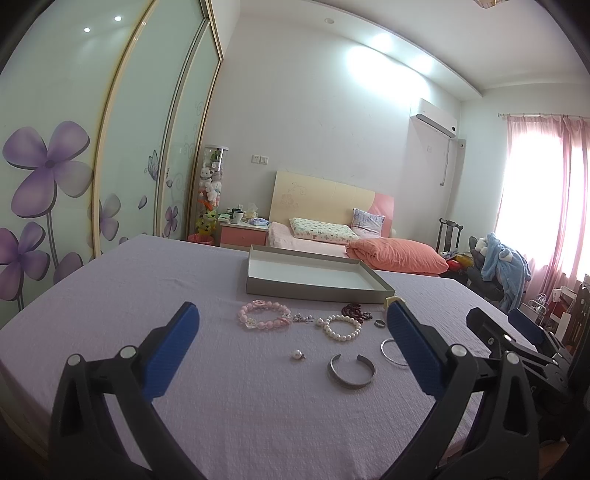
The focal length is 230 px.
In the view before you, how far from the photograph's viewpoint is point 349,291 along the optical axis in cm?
44.3

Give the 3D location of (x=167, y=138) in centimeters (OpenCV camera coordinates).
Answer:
(-89.0, -72.1, 129.5)

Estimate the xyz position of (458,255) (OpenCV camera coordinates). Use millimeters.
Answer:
(1883, 164, 2099)

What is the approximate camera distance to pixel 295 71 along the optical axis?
2060 mm

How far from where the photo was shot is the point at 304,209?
2.438 m

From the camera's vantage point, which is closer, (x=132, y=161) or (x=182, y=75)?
(x=132, y=161)

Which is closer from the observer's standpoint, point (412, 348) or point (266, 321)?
point (412, 348)

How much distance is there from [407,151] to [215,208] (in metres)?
2.463

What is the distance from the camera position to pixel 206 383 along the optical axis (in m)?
0.198

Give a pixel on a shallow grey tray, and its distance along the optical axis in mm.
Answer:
(313, 291), 430 mm

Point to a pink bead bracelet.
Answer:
(264, 314)

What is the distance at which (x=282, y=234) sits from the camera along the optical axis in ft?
6.771

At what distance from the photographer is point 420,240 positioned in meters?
2.922

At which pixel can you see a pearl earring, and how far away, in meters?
[297,355], 0.272 meters

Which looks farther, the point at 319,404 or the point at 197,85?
the point at 197,85

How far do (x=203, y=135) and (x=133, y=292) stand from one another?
227.0 centimetres

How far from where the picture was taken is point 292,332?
32.6 cm

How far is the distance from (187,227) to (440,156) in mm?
3477

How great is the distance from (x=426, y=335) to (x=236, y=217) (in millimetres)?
2190

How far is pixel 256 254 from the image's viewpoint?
59.7cm
